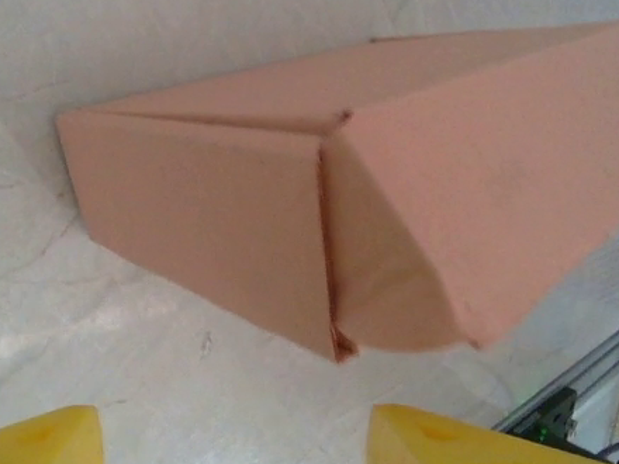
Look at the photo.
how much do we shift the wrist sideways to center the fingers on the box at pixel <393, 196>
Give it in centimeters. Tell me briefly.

Best guess: 2.3 centimetres right.

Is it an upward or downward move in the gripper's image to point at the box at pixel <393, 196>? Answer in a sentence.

It has to go up to point at the box at pixel <393, 196>.

